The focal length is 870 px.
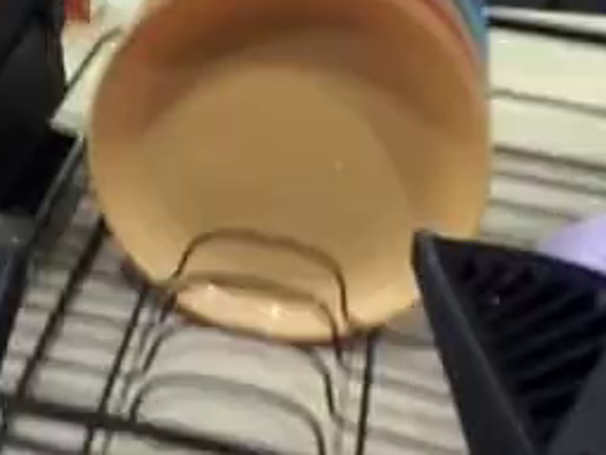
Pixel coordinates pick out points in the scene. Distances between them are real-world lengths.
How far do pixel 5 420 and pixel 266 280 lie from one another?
135mm

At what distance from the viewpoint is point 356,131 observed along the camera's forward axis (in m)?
0.39

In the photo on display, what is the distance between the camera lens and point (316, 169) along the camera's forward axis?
0.40 meters

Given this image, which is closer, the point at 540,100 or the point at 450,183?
the point at 450,183

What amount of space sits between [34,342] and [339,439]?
14.7 centimetres

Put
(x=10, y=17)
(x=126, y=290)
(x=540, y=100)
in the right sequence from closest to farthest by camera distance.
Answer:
(x=10, y=17)
(x=126, y=290)
(x=540, y=100)

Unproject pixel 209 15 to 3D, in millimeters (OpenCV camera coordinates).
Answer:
(-40, -90, 361)

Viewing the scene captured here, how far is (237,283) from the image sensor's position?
0.42 m

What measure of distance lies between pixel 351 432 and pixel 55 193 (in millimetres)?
193

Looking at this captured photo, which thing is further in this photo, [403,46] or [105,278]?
[105,278]

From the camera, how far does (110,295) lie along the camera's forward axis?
1.408 ft

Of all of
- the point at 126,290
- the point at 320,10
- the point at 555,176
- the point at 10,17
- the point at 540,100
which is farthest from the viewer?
the point at 540,100

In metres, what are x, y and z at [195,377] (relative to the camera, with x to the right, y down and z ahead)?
(-0.050, 0.069, 0.401)

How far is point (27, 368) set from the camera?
388 millimetres

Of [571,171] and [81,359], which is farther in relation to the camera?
[571,171]

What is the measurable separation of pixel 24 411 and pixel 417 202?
0.19 m

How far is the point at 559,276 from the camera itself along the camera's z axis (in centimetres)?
15.9

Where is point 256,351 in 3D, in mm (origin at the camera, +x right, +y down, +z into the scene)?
(-23, 59, 417)

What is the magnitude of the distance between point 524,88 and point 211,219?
0.30m

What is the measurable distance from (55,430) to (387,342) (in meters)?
0.16

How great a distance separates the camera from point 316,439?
0.39 m

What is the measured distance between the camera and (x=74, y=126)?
52.0 cm

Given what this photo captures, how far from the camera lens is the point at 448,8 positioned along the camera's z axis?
363 mm
